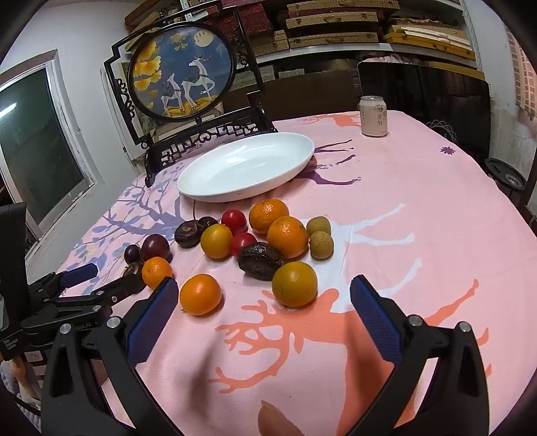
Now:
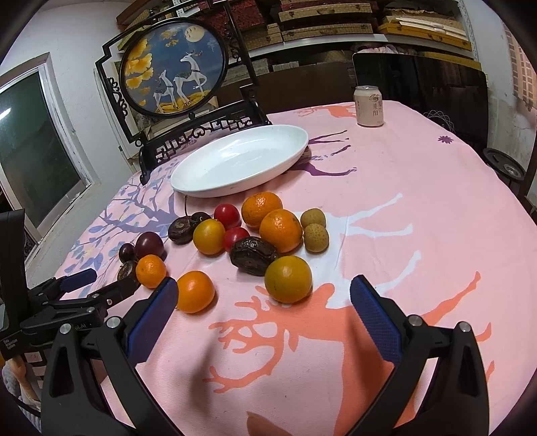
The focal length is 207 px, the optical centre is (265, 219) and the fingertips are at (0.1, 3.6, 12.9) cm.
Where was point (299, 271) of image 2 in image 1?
[305, 276]
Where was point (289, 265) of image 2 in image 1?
[296, 270]
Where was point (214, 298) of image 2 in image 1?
[221, 301]
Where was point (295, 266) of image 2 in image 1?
[302, 271]
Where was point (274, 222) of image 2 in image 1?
[282, 228]
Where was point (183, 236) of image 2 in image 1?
[189, 239]
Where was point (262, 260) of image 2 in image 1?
[269, 265]
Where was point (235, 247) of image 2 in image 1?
[243, 252]
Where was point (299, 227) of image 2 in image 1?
[306, 234]
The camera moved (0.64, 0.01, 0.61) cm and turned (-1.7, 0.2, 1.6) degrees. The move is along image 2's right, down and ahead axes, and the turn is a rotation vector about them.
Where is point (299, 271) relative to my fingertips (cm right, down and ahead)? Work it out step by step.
Same point in image 1: (305, 276)
Lens distortion: small
With the camera's turn undone = (305, 276) rotated by (1.7, -0.2, -1.6) degrees = (305, 268)
Parallax in x = 305 − 299 = 6 px, too small to triangulate
Depth ≈ 14.4 cm
Right of the camera ≈ 2.4 cm
Down from the camera ≈ 3.8 cm
From the fingertips = (right, down, depth) − fingertips = (2.4, 3.8, 14.4) − (0.1, 3.6, 12.9) = (2.3, 0.2, 1.5) cm
Is that point where the fingertips would close? maybe
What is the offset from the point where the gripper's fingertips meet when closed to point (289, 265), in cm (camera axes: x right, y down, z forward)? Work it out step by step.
Same point in image 1: (296, 270)
Lens distortion: small
With the camera's turn undone = (296, 270) rotated by (1.7, -0.2, -1.6) degrees = (296, 263)
Parallax in x = 296 − 289 = 7 px, too small to triangulate
Depth ≈ 14.8 cm
Right of the camera = (x − centre x) × depth / focal length = (289 − 265) × 14.8 / 207 = 1.7 cm
Down from the camera = (y − centre y) × depth / focal length = (265 − 219) × 14.8 / 207 = 3.3 cm
From the fingertips = (right, down, depth) − fingertips = (1.7, 3.3, 14.8) − (0.1, 3.6, 12.9) = (1.6, -0.3, 1.9) cm
Is that point where the fingertips would close? no
